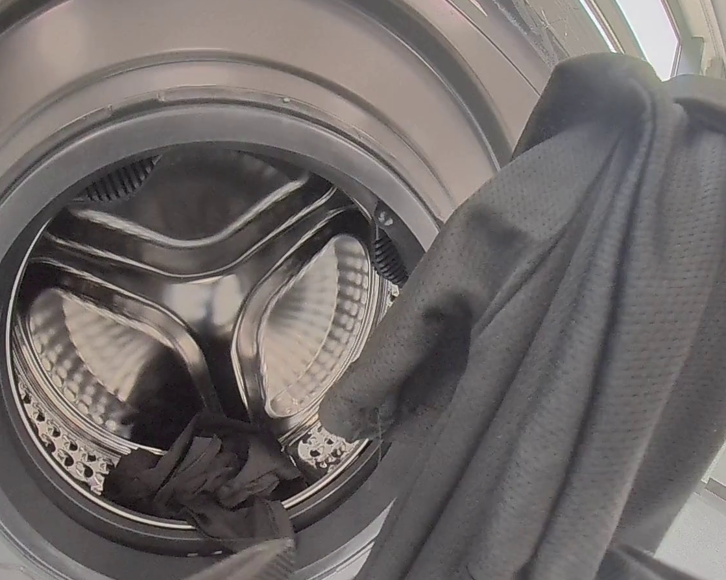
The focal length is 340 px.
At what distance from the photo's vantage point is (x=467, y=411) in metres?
0.068

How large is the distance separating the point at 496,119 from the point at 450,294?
0.550 feet

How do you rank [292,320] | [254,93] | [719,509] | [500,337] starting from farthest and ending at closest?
[719,509], [292,320], [254,93], [500,337]

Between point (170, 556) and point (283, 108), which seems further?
point (170, 556)

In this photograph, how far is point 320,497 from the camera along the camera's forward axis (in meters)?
0.276

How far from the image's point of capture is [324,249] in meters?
0.493

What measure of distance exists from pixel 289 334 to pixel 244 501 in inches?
9.95

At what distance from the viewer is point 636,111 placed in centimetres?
6.2

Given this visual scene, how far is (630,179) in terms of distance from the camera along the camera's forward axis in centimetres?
5.7

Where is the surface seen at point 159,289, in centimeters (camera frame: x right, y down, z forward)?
(-24.2, -1.0, 38.9)

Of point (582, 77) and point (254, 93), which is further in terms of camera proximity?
point (254, 93)

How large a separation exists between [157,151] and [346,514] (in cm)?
28.3

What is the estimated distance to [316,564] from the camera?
0.216 metres

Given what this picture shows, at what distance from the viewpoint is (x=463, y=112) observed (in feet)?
0.609

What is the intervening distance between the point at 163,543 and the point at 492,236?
30.8 centimetres

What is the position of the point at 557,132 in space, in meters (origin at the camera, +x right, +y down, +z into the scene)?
(0.050, -0.046, 0.081)

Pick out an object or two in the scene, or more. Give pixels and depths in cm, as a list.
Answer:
- hanging cloth [562, 328]: 5.6 cm

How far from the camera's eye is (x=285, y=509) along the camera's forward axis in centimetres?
27.1
